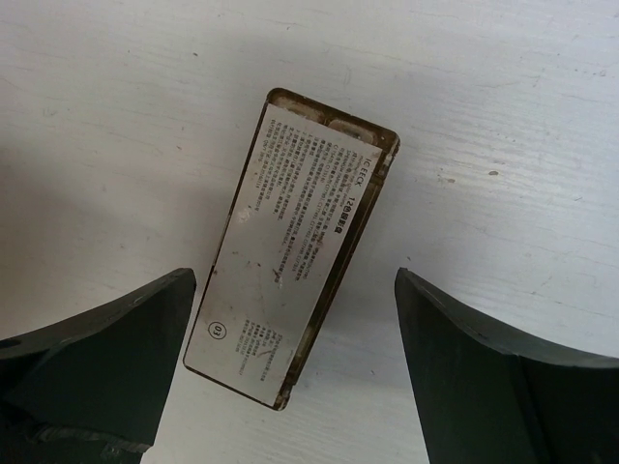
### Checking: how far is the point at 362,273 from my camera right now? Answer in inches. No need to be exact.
Looking through the camera, the point at 362,273 is about 6 inches away.

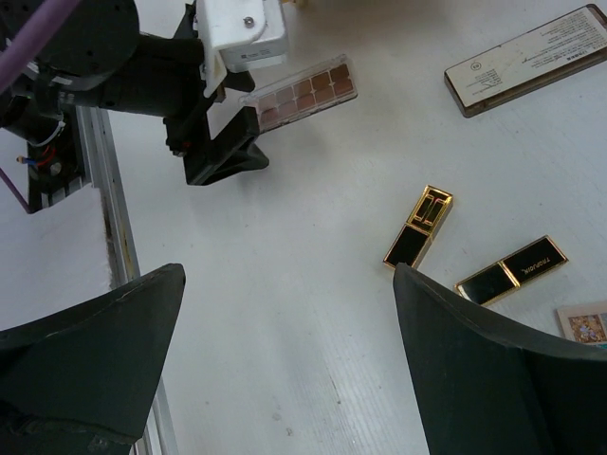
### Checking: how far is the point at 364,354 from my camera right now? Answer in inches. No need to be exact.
Looking through the camera, the point at 364,354 is about 12 inches away.

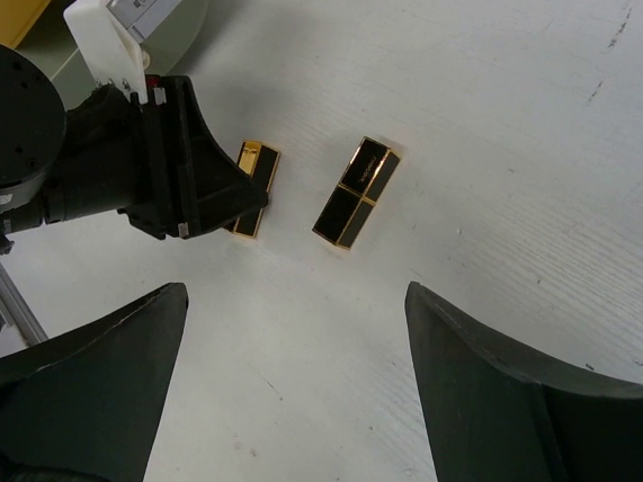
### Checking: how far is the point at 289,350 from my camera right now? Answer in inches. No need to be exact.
Looking through the camera, the point at 289,350 is about 13 inches away.

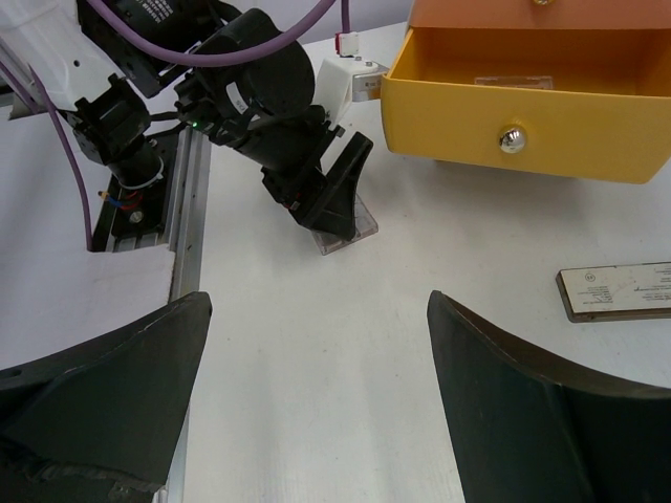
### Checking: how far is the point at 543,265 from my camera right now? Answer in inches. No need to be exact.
Looking through the camera, the point at 543,265 is about 16 inches away.

